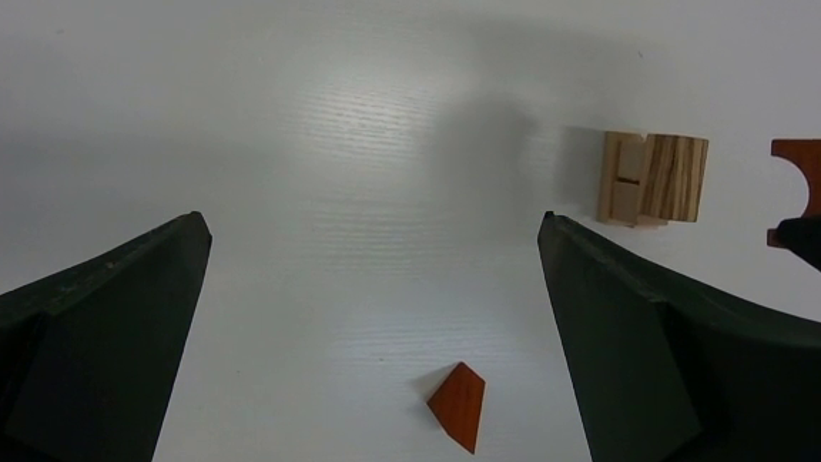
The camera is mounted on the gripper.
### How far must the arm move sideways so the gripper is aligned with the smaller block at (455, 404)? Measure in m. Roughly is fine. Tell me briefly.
Taken left-right from the claw, the smaller block at (455, 404) is located 0.05 m right.

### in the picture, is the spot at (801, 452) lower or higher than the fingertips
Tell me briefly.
The spot at (801, 452) is lower in the picture.

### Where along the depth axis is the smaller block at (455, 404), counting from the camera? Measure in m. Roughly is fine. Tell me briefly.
The smaller block at (455, 404) sits 0.41 m from the camera.

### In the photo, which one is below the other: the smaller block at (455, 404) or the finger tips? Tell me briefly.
In the photo, the smaller block at (455, 404) is below the finger tips.

